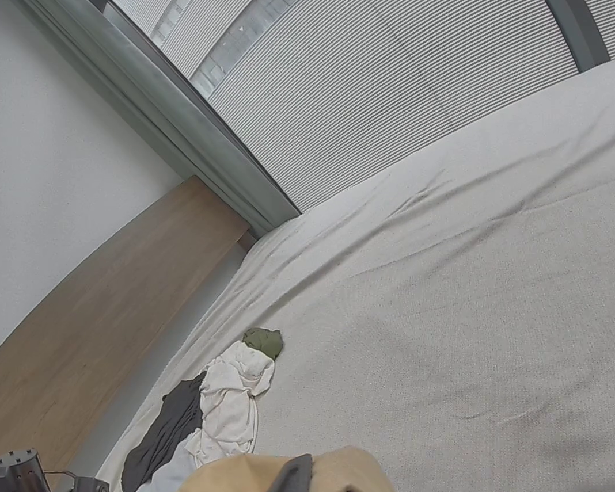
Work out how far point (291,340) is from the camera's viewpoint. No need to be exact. About 546 millimetres.
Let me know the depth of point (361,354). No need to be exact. I'd estimate 390 millimetres.
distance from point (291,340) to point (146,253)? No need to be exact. 857 millimetres or so.
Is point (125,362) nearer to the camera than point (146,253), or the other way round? Point (125,362), I think.
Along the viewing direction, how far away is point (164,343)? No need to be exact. Maybe 1058 millimetres.
